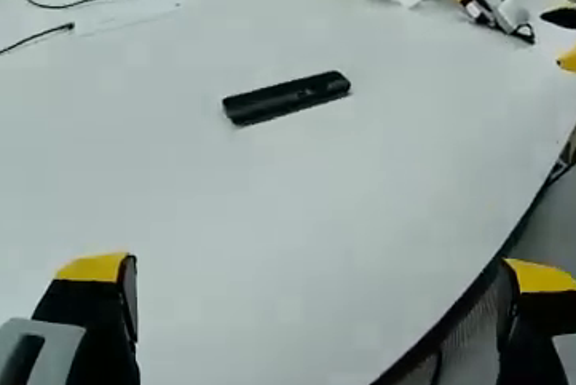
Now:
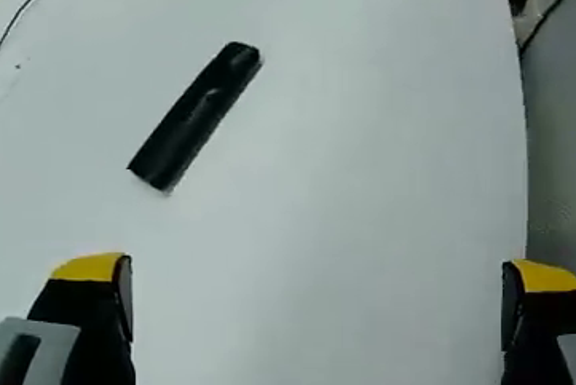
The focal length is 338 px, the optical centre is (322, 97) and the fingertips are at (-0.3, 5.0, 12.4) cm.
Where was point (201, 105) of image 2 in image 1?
[293, 95]
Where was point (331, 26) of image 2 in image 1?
[411, 96]
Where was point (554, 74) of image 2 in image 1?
[564, 213]
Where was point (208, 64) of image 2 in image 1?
[312, 75]
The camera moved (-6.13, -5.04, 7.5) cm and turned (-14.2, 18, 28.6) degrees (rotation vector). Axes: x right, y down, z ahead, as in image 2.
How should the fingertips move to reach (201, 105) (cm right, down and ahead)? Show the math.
Same point in image 1: (293, 95)
Lens distortion: small
With the camera's turn undone = (293, 95) rotated by (14.2, -18, -28.6) degrees = (162, 53)
Shift in y = 53 − 105 = -52 px
Pixels from centre = 53 − 97 = -44 px
Depth = (focal length × move down − pixels from centre × move ahead) ÷ shift = (338 × (-5.04) − (-44) × 7.5) ÷ (-52) = (-1703.52 − (-330)) ÷ (-52) = -1373.52 ÷ (-52) = 26.4 cm
Right of the camera ≈ -9.8 cm
Down from the camera ≈ 0.6 cm
Offset = (right, down, depth) − fingertips = (-9.8, 0.6, 26.4) − (-0.3, 5.0, 12.4) = (-9.5, -4.4, 14.0) cm
Between the fingers? no
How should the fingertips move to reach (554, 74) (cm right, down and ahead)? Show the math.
Same point in image 1: (564, 213)
Lens distortion: too large to triangulate
Depth ≈ 25.5 cm
Right of the camera ≈ 21.2 cm
Down from the camera ≈ -2.1 cm
Offset = (right, down, depth) − fingertips = (21.2, -2.1, 25.5) − (-0.3, 5.0, 12.4) = (21.5, -7.1, 13.1) cm
Between the fingers? no
